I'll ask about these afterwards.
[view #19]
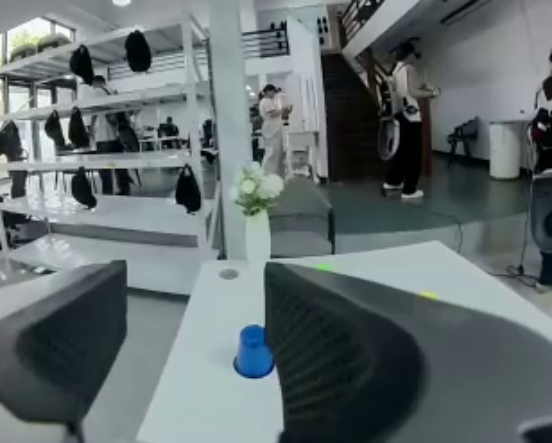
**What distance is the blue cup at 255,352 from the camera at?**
The depth is 48cm.

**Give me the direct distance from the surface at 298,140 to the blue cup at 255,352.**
Around 364cm.

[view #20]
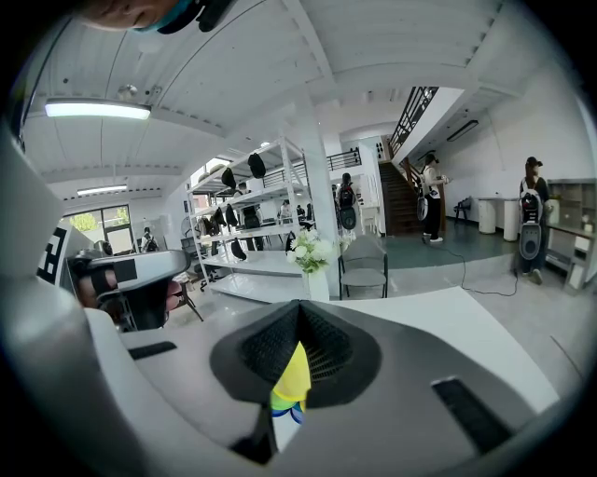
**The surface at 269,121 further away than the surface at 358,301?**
Yes

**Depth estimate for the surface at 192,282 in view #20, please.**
Roughly 280cm from the viewpoint.

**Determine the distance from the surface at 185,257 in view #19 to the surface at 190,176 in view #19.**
About 97cm.

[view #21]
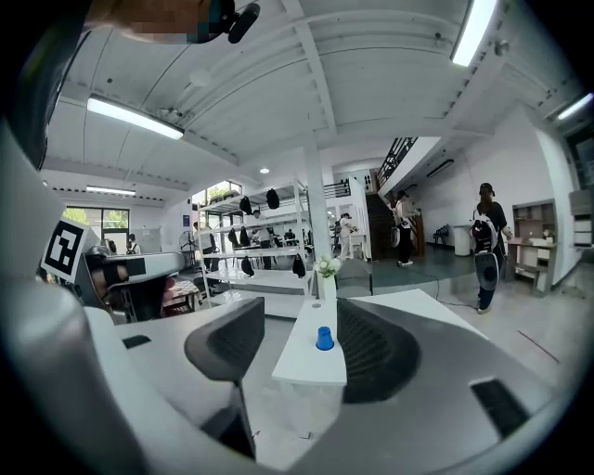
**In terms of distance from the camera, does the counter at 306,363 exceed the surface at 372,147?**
No

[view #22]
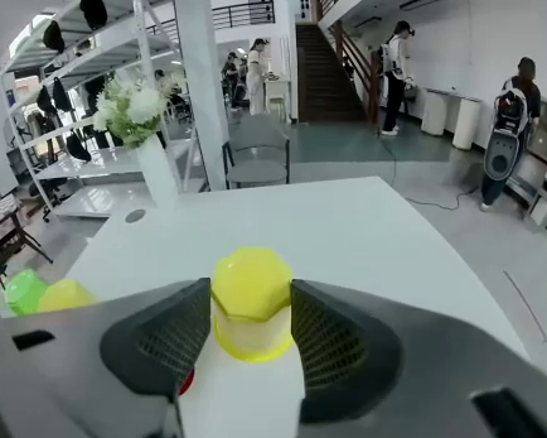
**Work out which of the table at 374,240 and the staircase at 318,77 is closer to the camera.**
Should be the table.

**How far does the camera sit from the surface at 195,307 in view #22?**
About 10cm from the camera.

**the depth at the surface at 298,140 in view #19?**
It's about 384cm away.

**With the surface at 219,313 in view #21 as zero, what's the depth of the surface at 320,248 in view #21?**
Just about 197cm.

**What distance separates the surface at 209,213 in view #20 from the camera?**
The depth is 189cm.

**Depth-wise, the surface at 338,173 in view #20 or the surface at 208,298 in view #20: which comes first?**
The surface at 208,298 in view #20 is nearer the lens.

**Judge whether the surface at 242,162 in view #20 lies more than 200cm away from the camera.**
No

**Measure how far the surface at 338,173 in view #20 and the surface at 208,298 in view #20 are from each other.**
Straight line: 609cm.

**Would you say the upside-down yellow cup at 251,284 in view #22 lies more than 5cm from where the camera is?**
Yes

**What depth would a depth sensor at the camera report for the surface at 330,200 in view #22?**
The depth is 47cm.

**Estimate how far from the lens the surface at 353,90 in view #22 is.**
That's 319cm.

